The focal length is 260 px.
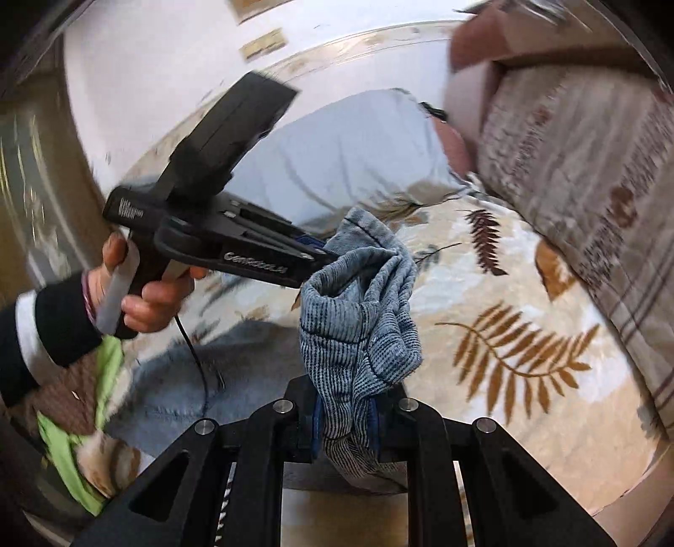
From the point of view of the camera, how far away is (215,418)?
256 millimetres

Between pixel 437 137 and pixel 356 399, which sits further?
pixel 437 137

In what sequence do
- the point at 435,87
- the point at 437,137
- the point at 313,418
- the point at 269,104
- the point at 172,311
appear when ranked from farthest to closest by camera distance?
the point at 435,87, the point at 437,137, the point at 172,311, the point at 269,104, the point at 313,418

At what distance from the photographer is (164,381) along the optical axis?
0.993 feet

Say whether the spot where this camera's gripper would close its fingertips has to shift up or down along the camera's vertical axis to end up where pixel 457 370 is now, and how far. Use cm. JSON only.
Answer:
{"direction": "down", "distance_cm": 4.1}

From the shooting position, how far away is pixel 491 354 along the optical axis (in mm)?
216

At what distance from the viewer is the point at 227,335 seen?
370 mm

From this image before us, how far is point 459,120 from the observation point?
0.618 meters

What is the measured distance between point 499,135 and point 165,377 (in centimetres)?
78.6

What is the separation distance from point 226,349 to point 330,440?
0.296 m

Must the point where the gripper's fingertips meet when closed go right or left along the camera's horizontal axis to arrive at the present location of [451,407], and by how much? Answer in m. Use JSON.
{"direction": "right", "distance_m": 0.093}

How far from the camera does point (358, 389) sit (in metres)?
0.091

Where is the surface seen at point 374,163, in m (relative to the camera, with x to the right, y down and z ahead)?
(0.072, -0.274, 0.517)

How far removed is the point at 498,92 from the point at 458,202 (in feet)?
1.121

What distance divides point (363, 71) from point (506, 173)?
645 millimetres

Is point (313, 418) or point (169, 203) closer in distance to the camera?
point (313, 418)

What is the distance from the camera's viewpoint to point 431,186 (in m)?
0.504

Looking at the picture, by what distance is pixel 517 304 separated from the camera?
0.245 meters

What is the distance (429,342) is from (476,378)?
0.233 feet

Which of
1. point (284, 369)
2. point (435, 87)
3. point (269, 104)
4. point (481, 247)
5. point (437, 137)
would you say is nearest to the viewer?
point (269, 104)

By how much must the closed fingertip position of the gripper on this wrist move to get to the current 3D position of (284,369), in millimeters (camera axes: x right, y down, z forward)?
(-66, 56, 153)

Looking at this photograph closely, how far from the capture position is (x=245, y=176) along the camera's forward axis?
24.15 inches

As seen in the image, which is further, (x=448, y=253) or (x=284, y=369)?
(x=448, y=253)

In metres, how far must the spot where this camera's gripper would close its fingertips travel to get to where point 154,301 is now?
0.133

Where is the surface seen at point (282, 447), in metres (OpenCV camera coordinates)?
(-0.018, 0.047, 0.065)

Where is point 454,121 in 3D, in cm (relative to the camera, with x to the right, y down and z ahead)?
(36.3, -54.0, 65.2)

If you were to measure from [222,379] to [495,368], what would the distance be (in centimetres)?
31.6
